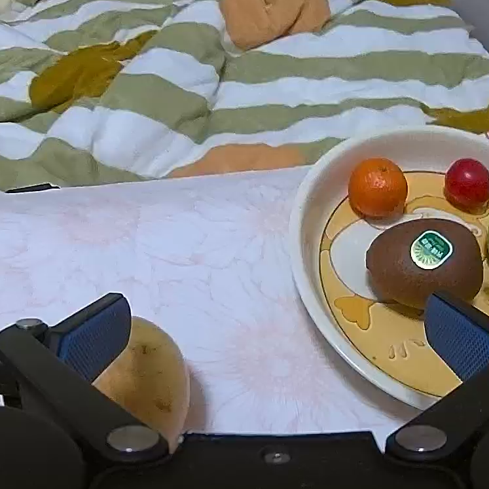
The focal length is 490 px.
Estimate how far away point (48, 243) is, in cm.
27.1
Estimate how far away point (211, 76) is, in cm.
69.1
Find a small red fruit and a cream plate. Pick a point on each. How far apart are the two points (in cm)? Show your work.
Small red fruit: at (468, 181), depth ≈ 30.1 cm
Cream plate: at (377, 338), depth ≈ 24.5 cm
Gap in the image plane ≈ 10.9 cm
Depth gap = 30.1 − 24.5 = 5.6 cm
Straight-line distance = √(gap in the image plane² + depth gap²) = √(10.9² + 5.6²) = 12.3 cm
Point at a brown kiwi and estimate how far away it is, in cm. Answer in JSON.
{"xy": [410, 264], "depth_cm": 23.6}
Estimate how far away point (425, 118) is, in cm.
59.8
